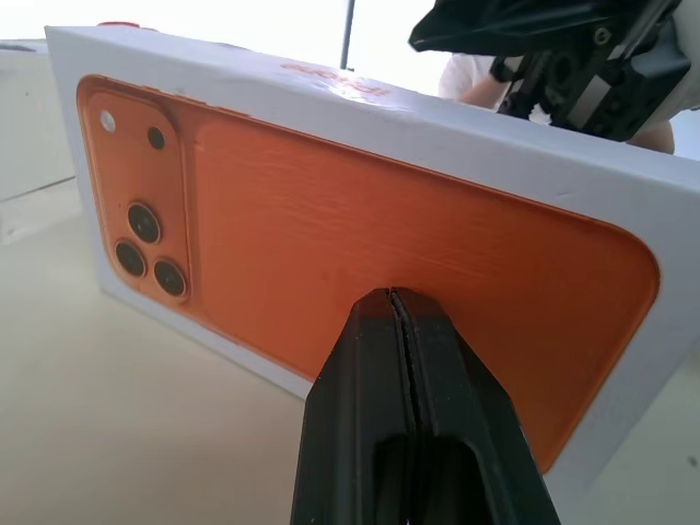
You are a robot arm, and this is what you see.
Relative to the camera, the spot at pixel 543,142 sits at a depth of eight centimetres.
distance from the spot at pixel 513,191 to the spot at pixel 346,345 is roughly four centimetres
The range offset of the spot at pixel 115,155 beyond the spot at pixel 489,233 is five centimetres.
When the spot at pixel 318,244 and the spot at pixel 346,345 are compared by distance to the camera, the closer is the spot at pixel 346,345.
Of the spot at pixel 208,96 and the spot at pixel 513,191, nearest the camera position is the spot at pixel 513,191.
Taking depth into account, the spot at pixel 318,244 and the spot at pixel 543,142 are six centimetres apart.
